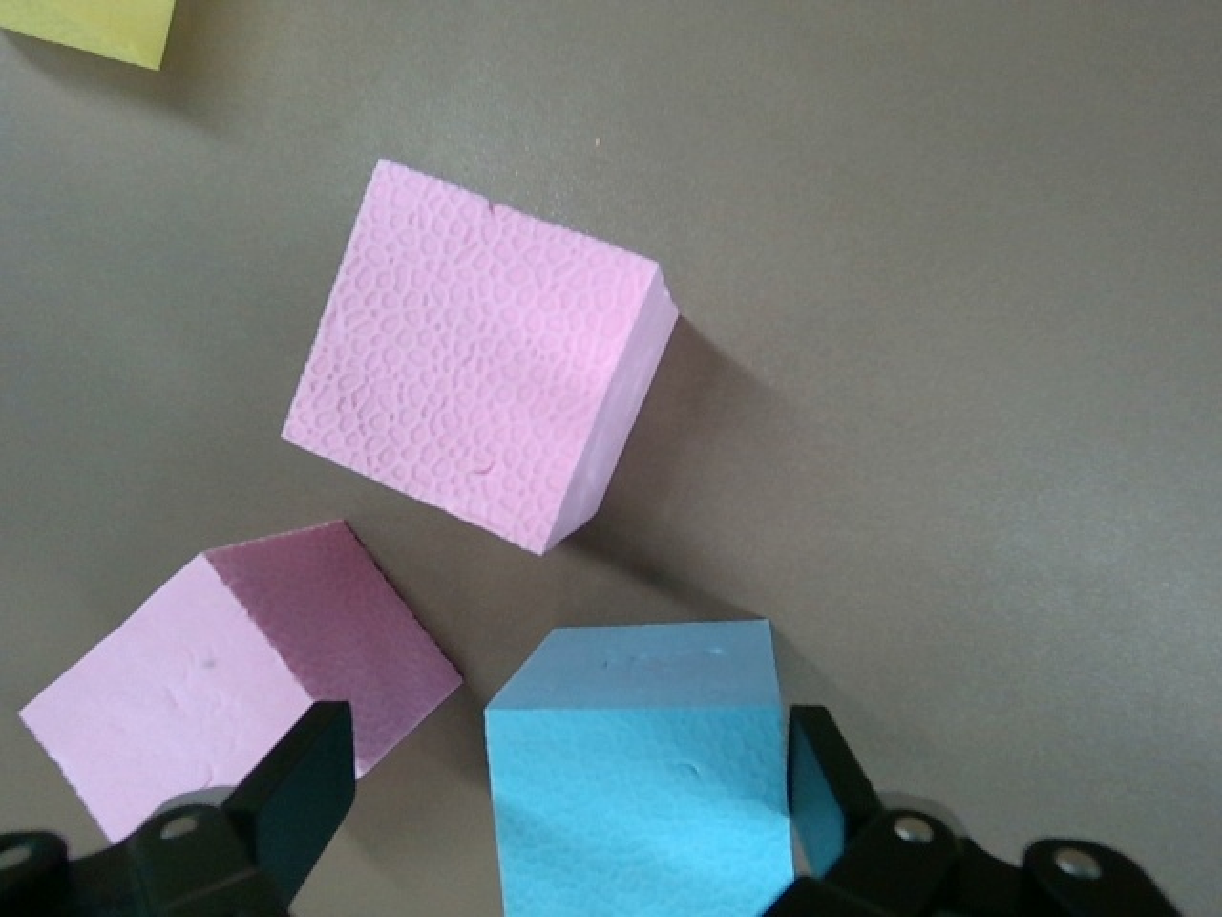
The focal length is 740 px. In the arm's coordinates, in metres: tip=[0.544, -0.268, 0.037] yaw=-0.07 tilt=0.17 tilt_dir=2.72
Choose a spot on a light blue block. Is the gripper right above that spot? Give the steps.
Light blue block: pixel (640, 767)
Going straight down, the gripper lands at: (570, 746)
Offset right in the picture ≈ 0.019 m
Offset up in the picture ≈ 0.005 m (measured in the arm's xy plane; from this camera angle, the point appears below the landing spot)
Picture right, in the arm's axes = (cos(yaw), sin(yaw)) = (cos(-0.07), sin(-0.07)) = (0.998, -0.070)
Picture up, in the arm's axes = (-sin(yaw), cos(yaw)) = (0.070, 0.998)
Move = offset right · picture right + offset up · picture up = 0.019 · (0.998, -0.070) + 0.005 · (0.070, 0.998) = (0.019, 0.004) m
Target = tip + move = (0.544, -0.268) + (0.019, 0.004) = (0.563, -0.264) m
Length of the move = √(0.019² + 0.004²) = 0.019 m
Lined up (within 0.02 m)? 0.019 < 0.02, so yes
